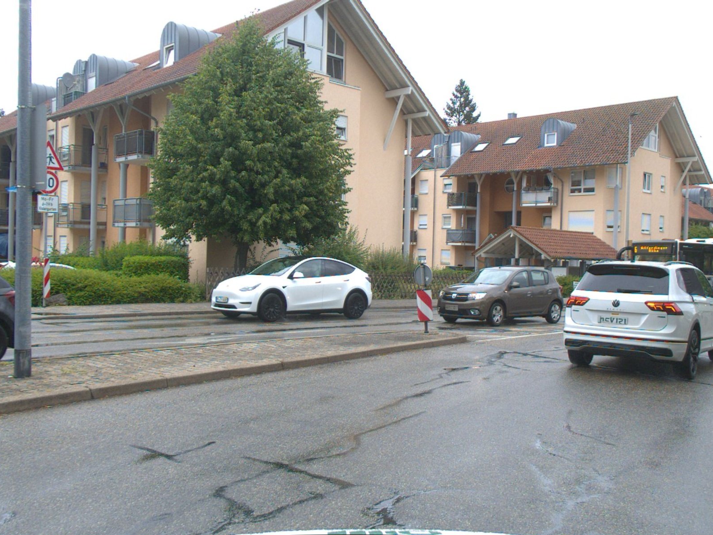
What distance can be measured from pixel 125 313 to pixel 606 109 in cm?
4632

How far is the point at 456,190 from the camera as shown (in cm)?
5787

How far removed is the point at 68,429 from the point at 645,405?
6169 millimetres

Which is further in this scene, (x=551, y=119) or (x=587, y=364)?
(x=551, y=119)

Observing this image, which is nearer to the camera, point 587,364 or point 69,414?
point 69,414

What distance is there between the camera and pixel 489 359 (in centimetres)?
1190

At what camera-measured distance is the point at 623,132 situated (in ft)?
166

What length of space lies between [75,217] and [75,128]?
4396mm

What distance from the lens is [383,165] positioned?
35691 millimetres

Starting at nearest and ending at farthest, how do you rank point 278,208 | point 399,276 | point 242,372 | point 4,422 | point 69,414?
point 4,422 → point 69,414 → point 242,372 → point 278,208 → point 399,276

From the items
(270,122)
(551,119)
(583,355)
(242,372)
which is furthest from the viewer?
(551,119)

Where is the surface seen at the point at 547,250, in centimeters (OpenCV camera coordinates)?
(980, -81, 3697)

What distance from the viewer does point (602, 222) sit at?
4895cm

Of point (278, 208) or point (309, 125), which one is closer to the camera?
point (278, 208)

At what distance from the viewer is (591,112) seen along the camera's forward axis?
55912mm

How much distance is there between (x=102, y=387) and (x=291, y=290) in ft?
34.9

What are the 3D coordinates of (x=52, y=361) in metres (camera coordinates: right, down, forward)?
(-3.81, 1.13, 8.99)

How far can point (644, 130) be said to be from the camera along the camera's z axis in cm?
4932

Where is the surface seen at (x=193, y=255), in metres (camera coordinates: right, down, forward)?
(-6.54, -0.44, 28.76)

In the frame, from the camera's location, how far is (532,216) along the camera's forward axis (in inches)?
2139

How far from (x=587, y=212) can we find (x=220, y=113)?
3292 cm

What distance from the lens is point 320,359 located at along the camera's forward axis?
10464mm

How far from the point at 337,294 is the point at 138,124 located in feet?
62.9
